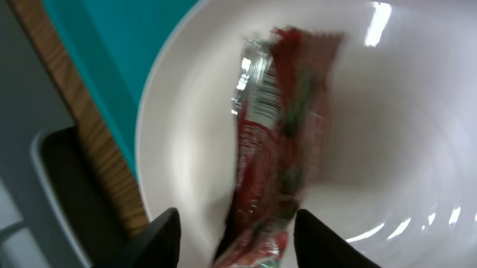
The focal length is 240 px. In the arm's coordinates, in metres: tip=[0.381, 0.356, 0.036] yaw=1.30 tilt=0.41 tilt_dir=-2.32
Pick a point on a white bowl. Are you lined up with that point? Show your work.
White bowl: at (391, 196)
Spot straight below the gripper: (243, 209)
Gap right in the picture ≈ 0.058 m
Gap up in the picture ≈ 0.007 m
Picture right, in the arm's axes = (cos(yaw), sin(yaw)) = (cos(1.30), sin(1.30)) = (0.267, 0.964)
Picture up, in the arm's axes = (-sin(yaw), cos(yaw)) = (-0.964, 0.267)
Move = gap right × picture right + gap up × picture up = 0.058 × (0.267, 0.964) + 0.007 × (-0.964, 0.267) = (0.009, 0.058) m
Goal = tip + move = (0.381, 0.356) + (0.009, 0.058) = (0.390, 0.414) m
Length of the move = √(0.009² + 0.058²) = 0.059 m
Lined up (within 0.02 m)? 0.059 ≥ 0.02, so no
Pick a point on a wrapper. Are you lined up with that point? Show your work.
Wrapper: at (280, 100)
Spot straight below the gripper: (243, 209)
Gap right in the picture ≈ 0.014 m
Gap up in the picture ≈ 0.047 m
Picture right, in the arm's axes = (cos(yaw), sin(yaw)) = (cos(1.30), sin(1.30)) = (0.267, 0.964)
Picture up, in the arm's axes = (-sin(yaw), cos(yaw)) = (-0.964, 0.267)
Move = gap right × picture right + gap up × picture up = 0.014 × (0.267, 0.964) + 0.047 × (-0.964, 0.267) = (-0.042, 0.026) m
Goal = tip + move = (0.381, 0.356) + (-0.042, 0.026) = (0.339, 0.382) m
Length of the move = √((-0.042)² + 0.026²) = 0.049 m
Lined up (within 0.02 m)? 0.049 ≥ 0.02, so no
